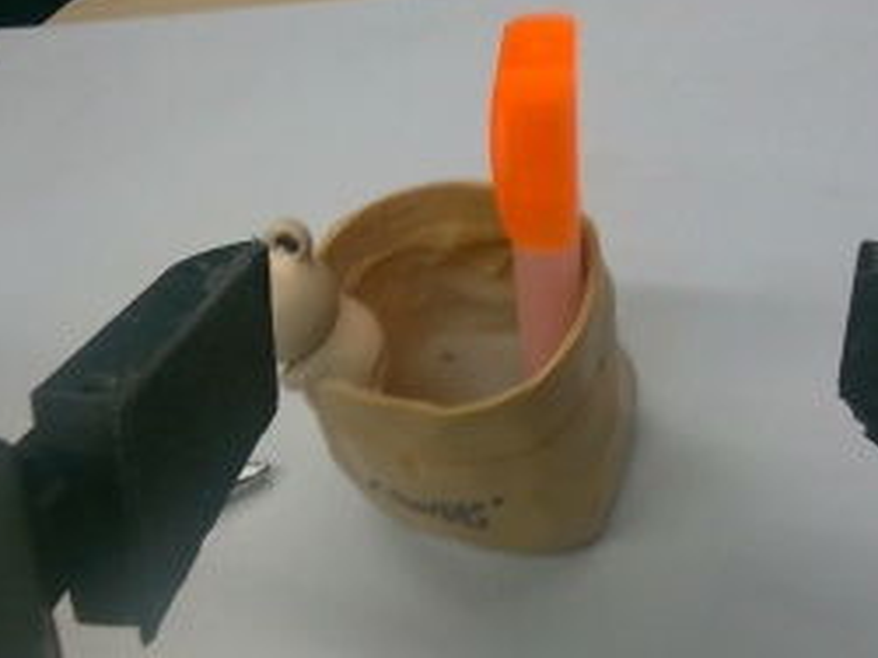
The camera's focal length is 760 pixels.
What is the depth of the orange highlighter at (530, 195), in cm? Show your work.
Actual size: about 1.5 cm
Edge pixels: (499, 196), (579, 194)
Size in the image = sqrt((579 - 499)^2 + (196 - 194)^2) = 80 px
Depth = focal length * actual size / size in the image = 760 * 1.5 / 80 = 14.2 cm
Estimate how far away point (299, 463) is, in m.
0.241
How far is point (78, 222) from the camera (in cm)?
37.7
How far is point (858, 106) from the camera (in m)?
0.278
